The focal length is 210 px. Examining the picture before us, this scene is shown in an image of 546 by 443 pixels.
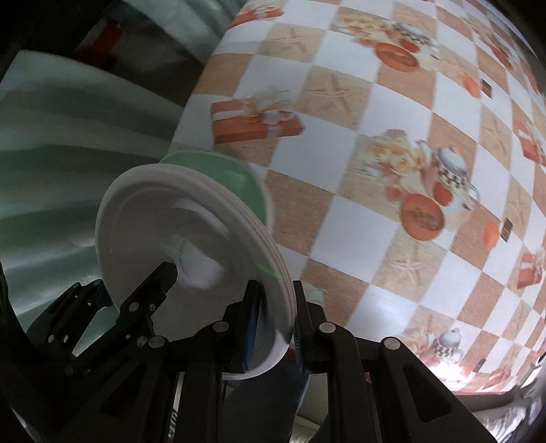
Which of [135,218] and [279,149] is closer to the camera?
[135,218]

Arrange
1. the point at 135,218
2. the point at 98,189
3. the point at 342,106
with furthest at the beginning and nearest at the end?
the point at 98,189 → the point at 342,106 → the point at 135,218

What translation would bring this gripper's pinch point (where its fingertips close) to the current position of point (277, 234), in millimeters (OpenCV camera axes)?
(1, -32, 87)

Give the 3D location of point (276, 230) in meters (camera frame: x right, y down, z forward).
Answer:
(0.002, 0.001, 0.216)

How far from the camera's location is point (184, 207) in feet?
0.410

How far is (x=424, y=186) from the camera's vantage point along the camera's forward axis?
0.172 meters

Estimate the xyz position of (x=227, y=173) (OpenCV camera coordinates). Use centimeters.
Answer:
(-5.2, -6.1, 22.0)

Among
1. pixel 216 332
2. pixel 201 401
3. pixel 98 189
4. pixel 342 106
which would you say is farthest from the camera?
pixel 98 189

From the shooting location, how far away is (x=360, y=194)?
19.1 centimetres

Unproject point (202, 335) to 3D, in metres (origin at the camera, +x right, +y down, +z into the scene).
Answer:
(-0.026, 0.038, 0.067)

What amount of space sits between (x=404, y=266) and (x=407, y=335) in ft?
0.292

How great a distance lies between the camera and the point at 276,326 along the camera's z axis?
0.093 meters

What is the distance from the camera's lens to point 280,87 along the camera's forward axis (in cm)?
19.5

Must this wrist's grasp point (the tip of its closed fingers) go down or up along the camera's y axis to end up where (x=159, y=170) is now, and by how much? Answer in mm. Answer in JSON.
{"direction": "up", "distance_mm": 64}

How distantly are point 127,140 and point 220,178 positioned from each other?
0.348 m

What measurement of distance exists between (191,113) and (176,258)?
18.9cm

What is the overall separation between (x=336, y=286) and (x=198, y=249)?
0.142 metres

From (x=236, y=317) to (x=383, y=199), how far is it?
173 millimetres

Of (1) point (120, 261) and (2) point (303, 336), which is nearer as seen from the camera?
(2) point (303, 336)

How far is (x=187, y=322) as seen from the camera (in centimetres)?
14.4

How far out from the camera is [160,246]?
13.9cm

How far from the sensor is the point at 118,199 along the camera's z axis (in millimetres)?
99

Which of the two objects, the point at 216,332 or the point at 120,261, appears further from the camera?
the point at 120,261

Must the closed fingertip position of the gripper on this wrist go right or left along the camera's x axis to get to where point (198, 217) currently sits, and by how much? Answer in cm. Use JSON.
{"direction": "left", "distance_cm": 5.1}

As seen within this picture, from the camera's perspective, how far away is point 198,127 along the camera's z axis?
0.734 feet

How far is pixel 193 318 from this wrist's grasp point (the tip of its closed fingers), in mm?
74

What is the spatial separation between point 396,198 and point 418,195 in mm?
27
